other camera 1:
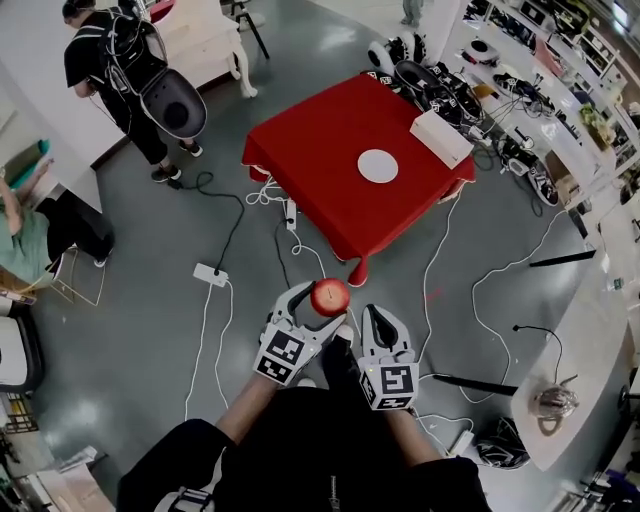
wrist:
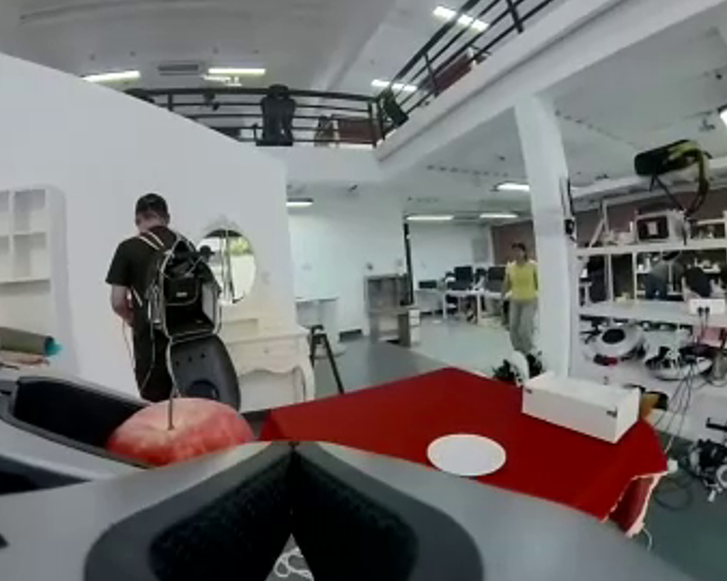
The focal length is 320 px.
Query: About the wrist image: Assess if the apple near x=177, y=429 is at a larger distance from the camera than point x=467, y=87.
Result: No
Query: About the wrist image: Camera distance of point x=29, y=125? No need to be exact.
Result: Around 1.5 metres
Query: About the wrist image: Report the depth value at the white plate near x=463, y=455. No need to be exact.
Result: Around 0.6 metres
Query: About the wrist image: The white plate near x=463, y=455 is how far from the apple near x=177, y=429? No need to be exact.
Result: Around 0.6 metres
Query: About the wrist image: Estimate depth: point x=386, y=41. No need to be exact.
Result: Around 6.0 metres
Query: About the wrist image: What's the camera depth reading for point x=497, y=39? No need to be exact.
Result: Around 2.6 metres
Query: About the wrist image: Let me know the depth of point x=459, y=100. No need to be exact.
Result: Around 2.9 metres
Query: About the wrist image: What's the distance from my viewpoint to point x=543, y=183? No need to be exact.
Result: Around 2.4 metres
